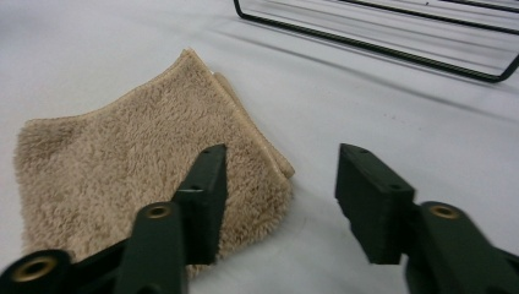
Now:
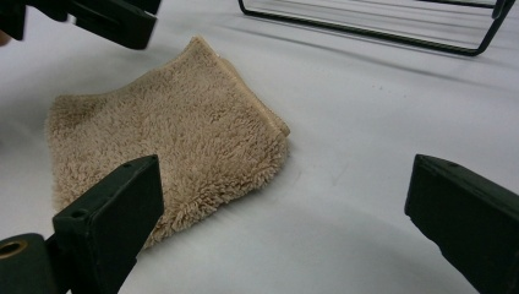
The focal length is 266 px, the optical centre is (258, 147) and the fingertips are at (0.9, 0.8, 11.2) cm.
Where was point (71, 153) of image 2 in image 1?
[45, 192]
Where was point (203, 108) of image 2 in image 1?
[197, 140]
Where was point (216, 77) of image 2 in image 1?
[210, 101]
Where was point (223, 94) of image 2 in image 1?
[219, 125]
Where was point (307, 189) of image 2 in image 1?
[314, 240]
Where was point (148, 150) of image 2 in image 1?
[134, 191]
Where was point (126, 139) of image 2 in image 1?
[109, 175]
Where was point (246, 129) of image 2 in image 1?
[246, 169]
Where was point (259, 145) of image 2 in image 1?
[261, 192]
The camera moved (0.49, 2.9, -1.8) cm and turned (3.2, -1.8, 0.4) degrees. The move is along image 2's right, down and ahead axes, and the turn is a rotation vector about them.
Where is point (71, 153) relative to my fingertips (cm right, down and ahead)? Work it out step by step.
Match in image 1: (45, 192)
Lens distortion: small
Without the rotation = (45, 192) rotated by (-3.2, 1.8, -0.4) degrees = (57, 208)
Parallax in y = 208 - 153 = 55 px
Pixels from centre = 208 - 147 = 61 px
Depth = (focal length * move down - pixels from centre * move ahead) / parallax = (266 * 2.9 - 61 * (-1.8)) / 55 = (771.4 - (-109.8)) / 55 = 881.2 / 55 = 16.0 cm
Right of the camera = (x - centre x) * depth / focal length = (71 - 258) * 16.0 / 266 = -11.2 cm
Down from the camera = (y - centre y) * depth / focal length = (153 - 147) * 16.0 / 266 = 0.4 cm
From the fingertips = (right, down, depth) - fingertips = (-11.2, 0.4, 16.0) - (0.9, 0.8, 11.2) = (-12.1, -0.4, 4.8) cm
Would closing now pinch that exact spot? no
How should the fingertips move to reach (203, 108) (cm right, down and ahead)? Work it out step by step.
Match in image 1: (197, 140)
Lens distortion: small
Without the rotation = (197, 140) rotated by (-3.2, 1.8, -0.4) degrees = (206, 155)
Parallax in y = 155 - 108 = 47 px
Pixels from centre = 155 - 147 = 8 px
Depth = (focal length * move down - pixels from centre * move ahead) / parallax = (266 * 2.9 - 8 * (-1.8)) / 47 = (771.4 - (-14.4)) / 47 = 785.8 / 47 = 16.7 cm
Right of the camera = (x - centre x) * depth / focal length = (203 - 258) * 16.7 / 266 = -3.5 cm
Down from the camera = (y - centre y) * depth / focal length = (108 - 147) * 16.7 / 266 = -2.4 cm
From the fingertips = (right, down, depth) - fingertips = (-3.5, -2.4, 16.7) - (0.9, 0.8, 11.2) = (-4.4, -3.2, 5.5) cm
Would closing now pinch that exact spot? no
